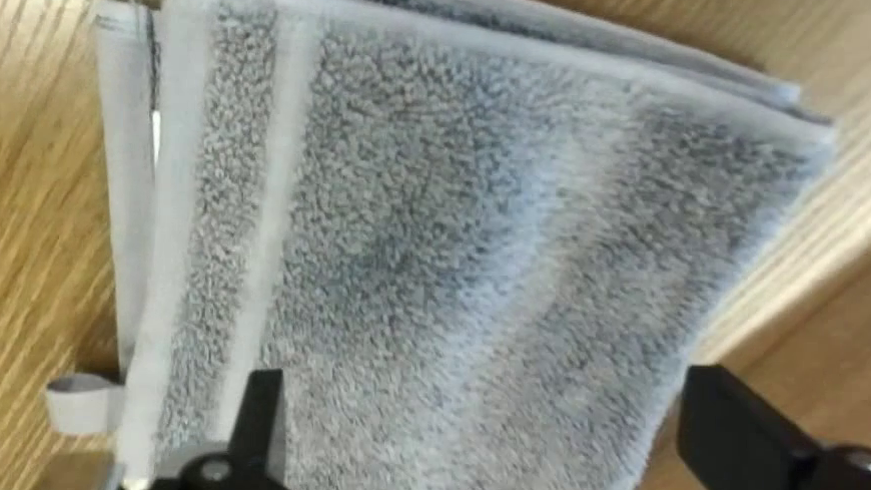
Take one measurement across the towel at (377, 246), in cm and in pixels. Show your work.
Actual span ≈ 16.3 cm
Endpoints: (153, 192), (703, 326)
Span in pixels = sqrt((703 - 153)^2 + (326 - 192)^2) = 566 px
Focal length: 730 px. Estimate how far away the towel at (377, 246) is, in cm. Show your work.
Distance = focal length * actual span / span in pixels = 730 * 16.3 / 566 = 21.0 cm
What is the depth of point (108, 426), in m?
0.244
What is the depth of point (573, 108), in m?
0.186
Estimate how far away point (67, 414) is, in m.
0.242
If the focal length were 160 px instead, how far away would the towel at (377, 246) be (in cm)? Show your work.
Distance = focal length * actual span / span in pixels = 160 * 16.3 / 566 = 4.6 cm
